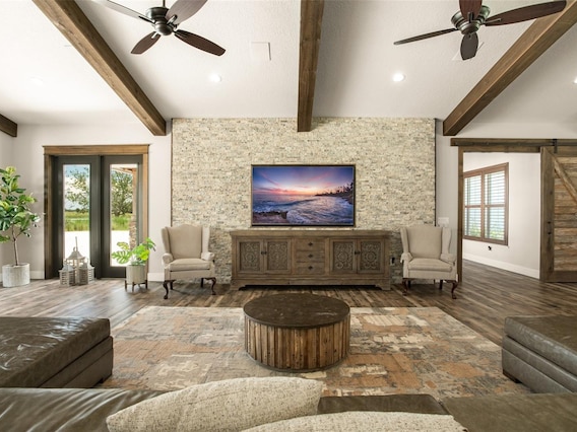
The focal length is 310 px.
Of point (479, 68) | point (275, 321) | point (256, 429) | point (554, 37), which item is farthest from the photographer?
point (479, 68)

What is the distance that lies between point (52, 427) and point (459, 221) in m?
5.91

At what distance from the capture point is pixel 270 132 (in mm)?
5463

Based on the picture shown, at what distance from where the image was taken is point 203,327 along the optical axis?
10.5 ft

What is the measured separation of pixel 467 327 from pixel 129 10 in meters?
4.27

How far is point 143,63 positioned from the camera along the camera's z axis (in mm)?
4108

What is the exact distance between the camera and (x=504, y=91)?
187 inches

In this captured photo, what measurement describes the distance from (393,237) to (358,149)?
5.43 feet

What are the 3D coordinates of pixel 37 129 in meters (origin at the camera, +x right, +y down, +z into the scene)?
(-4.58, -1.58, 5.67)

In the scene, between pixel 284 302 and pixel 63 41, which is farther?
pixel 63 41

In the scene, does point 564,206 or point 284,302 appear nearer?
point 284,302

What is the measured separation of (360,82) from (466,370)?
3.78m

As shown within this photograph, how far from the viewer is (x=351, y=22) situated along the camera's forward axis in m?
3.48

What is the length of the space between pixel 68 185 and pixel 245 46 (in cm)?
433

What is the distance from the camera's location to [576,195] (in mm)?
5637

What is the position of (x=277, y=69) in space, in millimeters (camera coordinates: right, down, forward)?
(-145, -1975, 4214)

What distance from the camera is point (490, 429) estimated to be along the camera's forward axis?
102 cm

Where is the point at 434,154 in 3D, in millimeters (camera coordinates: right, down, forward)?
(2535, -1068, 5467)

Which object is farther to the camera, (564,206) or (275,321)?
(564,206)

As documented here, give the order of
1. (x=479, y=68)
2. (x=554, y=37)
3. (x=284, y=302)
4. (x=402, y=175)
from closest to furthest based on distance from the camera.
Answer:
1. (x=284, y=302)
2. (x=554, y=37)
3. (x=479, y=68)
4. (x=402, y=175)

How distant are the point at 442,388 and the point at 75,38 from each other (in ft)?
15.6

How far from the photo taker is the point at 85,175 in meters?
5.76

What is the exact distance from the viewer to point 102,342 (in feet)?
6.97
